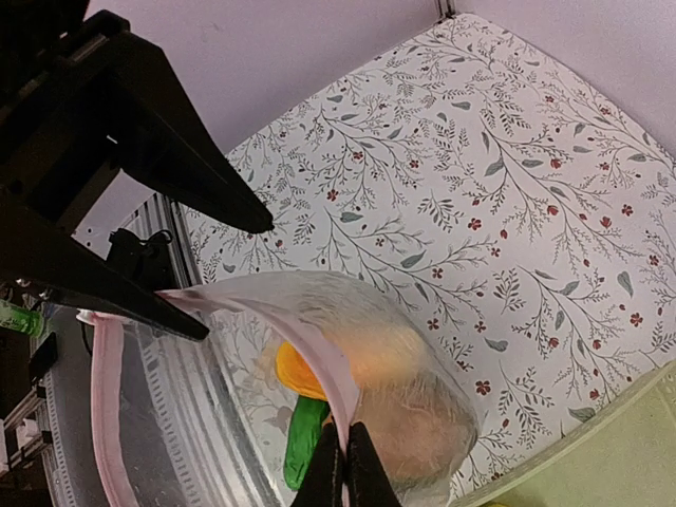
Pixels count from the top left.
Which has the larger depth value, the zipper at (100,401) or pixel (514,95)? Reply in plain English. Looks like pixel (514,95).
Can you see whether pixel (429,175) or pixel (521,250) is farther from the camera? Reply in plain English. I think pixel (429,175).
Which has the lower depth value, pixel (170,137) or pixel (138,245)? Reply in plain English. Should be pixel (170,137).
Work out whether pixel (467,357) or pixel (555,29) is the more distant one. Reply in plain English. Pixel (555,29) is the more distant one.
